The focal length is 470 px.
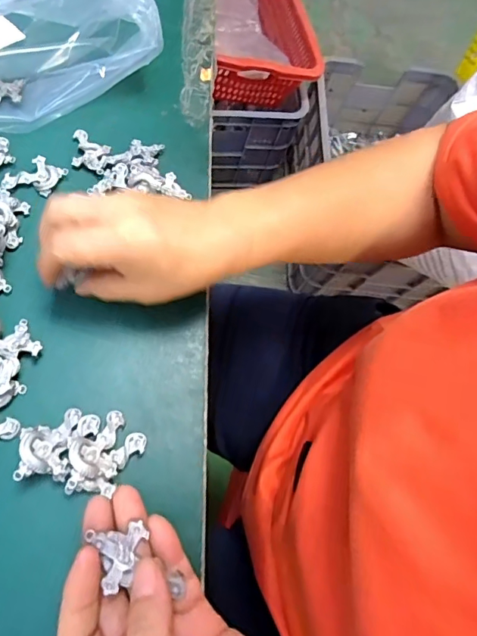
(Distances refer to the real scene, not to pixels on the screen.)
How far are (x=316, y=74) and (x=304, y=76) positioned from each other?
2.6 centimetres

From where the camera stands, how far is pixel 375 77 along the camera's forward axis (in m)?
1.338

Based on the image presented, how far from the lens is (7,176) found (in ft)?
1.097

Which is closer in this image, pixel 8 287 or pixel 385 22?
pixel 8 287

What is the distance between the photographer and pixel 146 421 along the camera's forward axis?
0.316m

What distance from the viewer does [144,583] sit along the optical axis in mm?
234

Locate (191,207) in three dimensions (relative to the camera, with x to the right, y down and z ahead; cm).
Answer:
(-3.1, -7.2, 29.2)

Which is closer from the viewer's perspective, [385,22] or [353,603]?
[353,603]

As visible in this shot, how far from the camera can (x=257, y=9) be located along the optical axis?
1044mm

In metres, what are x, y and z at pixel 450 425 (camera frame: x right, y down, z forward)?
(0.082, 0.038, 0.220)

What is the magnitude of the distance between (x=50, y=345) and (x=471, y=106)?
2.189ft

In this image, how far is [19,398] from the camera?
301 millimetres

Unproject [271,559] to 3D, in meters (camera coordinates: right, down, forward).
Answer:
(0.017, 0.159, 0.377)

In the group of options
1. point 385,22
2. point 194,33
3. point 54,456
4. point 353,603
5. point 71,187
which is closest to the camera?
point 353,603

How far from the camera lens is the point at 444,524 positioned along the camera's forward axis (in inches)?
8.36

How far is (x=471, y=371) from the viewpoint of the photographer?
21.7 centimetres

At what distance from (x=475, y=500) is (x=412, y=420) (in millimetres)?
37

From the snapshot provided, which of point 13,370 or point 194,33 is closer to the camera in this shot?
point 13,370

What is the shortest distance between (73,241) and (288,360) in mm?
269

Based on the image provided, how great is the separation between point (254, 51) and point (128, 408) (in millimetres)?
966

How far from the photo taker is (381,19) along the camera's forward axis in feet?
4.620

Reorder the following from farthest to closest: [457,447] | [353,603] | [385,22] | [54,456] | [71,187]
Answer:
[385,22] → [71,187] → [54,456] → [353,603] → [457,447]

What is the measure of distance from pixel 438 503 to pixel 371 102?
1121mm
